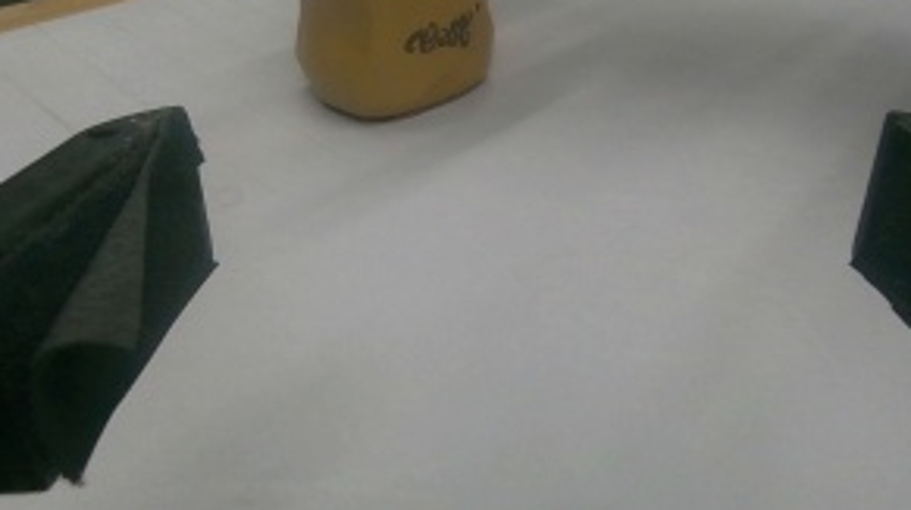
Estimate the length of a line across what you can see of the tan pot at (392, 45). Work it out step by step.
True size ≈ 10.5 cm
Edge pixels: (300, 10), (488, 5)
Apparent size = √((488 − 300)² + (10 − 5)²) = 188 px
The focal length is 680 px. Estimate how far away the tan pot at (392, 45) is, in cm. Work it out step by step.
Depth = focal length × true size / apparent size = 680 × 10.5 / 188 = 38.0 cm
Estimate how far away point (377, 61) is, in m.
0.37
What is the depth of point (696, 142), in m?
0.36
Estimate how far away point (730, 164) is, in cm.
35.0
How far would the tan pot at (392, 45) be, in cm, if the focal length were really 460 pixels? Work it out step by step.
Depth = focal length × true size / apparent size = 460 × 10.5 / 188 = 25.7 cm
